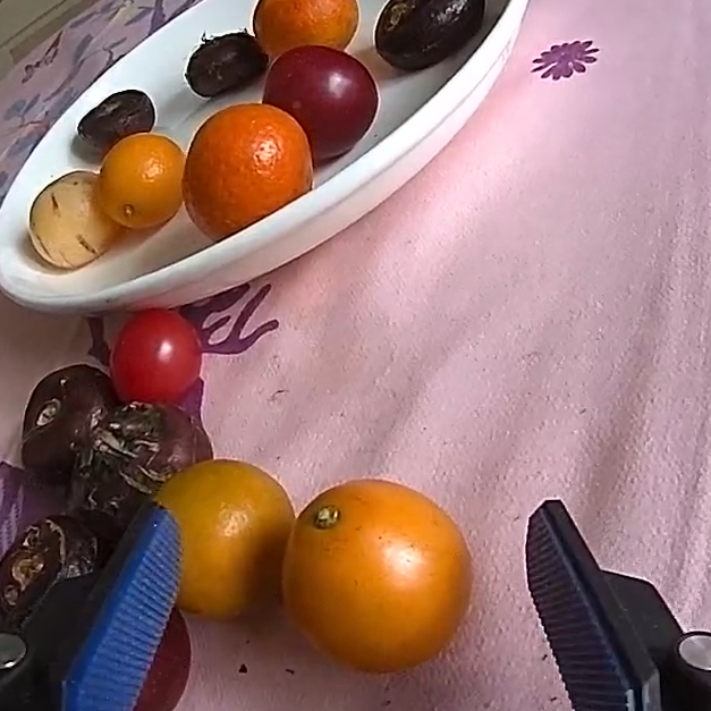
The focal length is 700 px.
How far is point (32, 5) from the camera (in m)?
1.204
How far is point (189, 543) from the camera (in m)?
0.139
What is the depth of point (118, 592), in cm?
9.2
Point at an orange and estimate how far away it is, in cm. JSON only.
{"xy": [378, 575], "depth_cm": 11.5}
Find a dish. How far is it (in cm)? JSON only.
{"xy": [441, 119], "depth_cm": 18.5}
